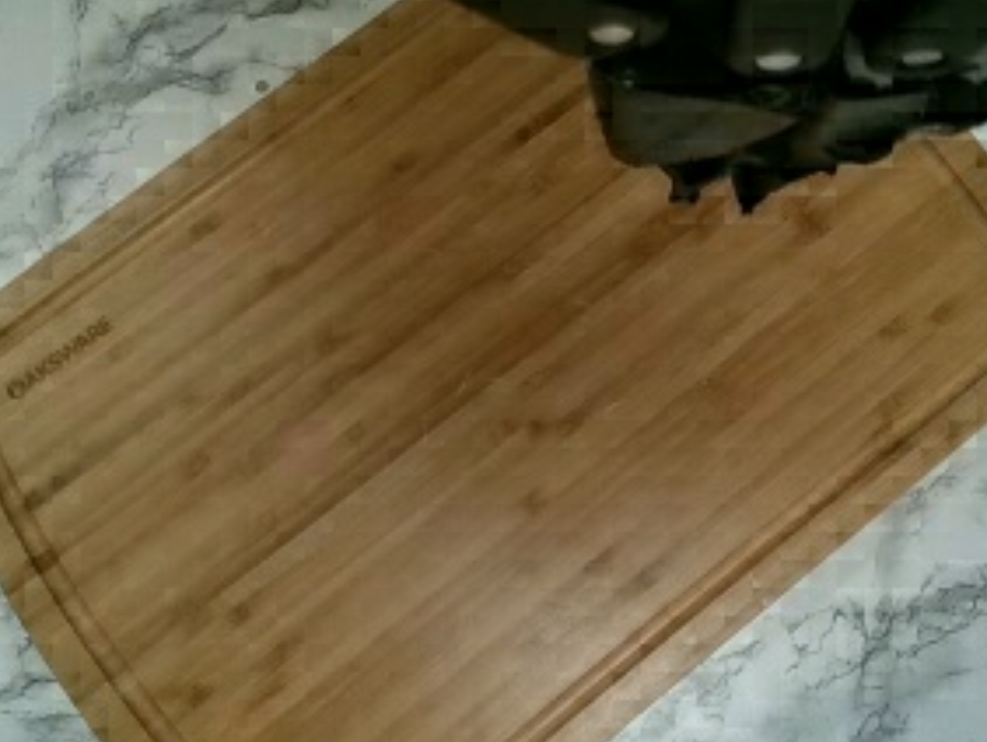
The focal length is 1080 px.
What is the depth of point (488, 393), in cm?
43.5
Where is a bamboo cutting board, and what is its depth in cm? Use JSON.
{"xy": [474, 428], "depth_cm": 43.3}
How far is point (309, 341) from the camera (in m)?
0.443
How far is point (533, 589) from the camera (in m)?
0.420
